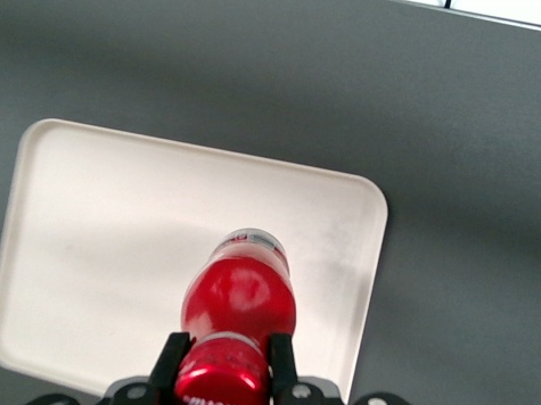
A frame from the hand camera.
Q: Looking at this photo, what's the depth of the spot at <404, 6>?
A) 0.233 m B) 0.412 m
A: B
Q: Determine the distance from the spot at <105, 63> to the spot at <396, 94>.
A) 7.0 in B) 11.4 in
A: B
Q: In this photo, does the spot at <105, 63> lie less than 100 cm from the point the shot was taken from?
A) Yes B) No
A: A
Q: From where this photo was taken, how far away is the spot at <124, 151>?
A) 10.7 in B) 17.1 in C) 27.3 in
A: B
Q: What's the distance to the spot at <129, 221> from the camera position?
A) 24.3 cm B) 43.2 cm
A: B
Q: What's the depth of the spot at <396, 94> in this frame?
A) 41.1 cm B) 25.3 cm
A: A
